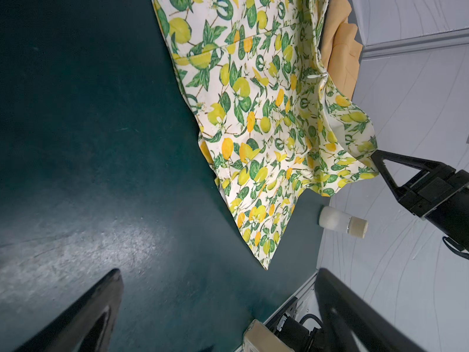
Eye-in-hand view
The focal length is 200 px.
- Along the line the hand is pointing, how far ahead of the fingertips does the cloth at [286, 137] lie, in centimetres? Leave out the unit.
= 23.8
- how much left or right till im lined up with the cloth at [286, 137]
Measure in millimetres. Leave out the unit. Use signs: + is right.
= 111
